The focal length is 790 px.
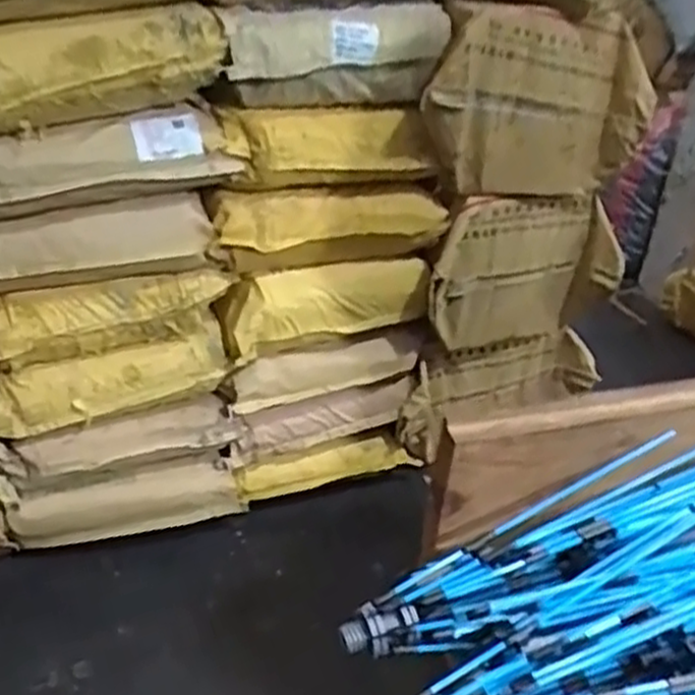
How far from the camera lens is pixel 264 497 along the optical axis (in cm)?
151.9

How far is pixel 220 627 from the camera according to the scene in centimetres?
137.8

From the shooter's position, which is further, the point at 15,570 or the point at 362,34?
the point at 15,570

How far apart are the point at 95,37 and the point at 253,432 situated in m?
0.71

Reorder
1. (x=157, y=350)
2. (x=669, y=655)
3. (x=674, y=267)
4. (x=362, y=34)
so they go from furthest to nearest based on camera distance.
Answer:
(x=674, y=267)
(x=157, y=350)
(x=362, y=34)
(x=669, y=655)

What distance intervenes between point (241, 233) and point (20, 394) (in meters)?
0.45

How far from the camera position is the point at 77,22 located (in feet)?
3.42

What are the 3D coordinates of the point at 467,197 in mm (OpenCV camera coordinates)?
(211, -263, 1399)

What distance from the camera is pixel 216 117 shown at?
3.978ft

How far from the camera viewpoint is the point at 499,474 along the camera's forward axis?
0.45 meters

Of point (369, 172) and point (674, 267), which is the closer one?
point (369, 172)

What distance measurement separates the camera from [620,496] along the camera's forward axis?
0.44 m

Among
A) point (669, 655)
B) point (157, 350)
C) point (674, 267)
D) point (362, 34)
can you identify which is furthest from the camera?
point (674, 267)

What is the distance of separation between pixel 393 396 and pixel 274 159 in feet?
1.69

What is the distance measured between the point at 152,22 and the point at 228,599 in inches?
38.31

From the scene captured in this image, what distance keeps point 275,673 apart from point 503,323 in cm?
77.3

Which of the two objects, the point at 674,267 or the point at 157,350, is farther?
the point at 674,267

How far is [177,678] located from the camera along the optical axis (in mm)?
1312

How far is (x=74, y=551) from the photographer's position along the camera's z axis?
1.41 meters

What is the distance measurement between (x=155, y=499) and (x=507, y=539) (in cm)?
111.9

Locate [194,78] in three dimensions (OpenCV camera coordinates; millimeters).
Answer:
(-234, -412, 1218)

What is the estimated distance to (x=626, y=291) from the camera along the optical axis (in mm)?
2473

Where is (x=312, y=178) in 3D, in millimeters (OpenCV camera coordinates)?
(-59, -286, 1343)
